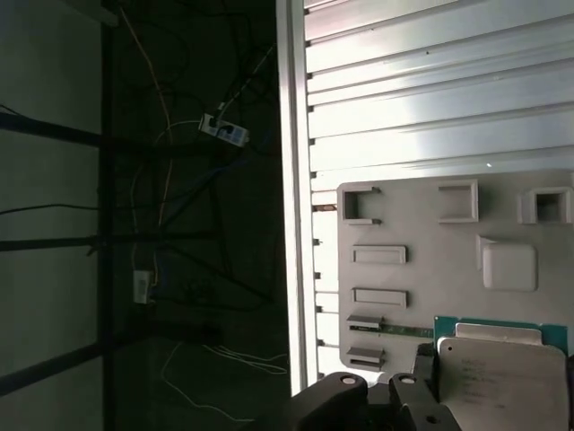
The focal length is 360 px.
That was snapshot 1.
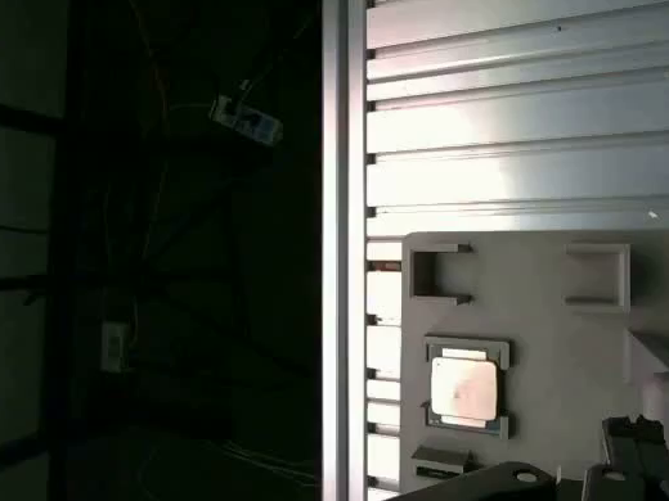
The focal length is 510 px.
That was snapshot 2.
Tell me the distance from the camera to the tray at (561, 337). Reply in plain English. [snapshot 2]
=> Somewhere near 24.6 centimetres.
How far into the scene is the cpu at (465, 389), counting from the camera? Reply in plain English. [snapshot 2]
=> Around 25.7 centimetres.
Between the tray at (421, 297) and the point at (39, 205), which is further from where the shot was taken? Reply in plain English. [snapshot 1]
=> The point at (39, 205) is the farther one.
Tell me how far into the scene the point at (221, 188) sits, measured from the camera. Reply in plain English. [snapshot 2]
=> Around 128.9 centimetres.
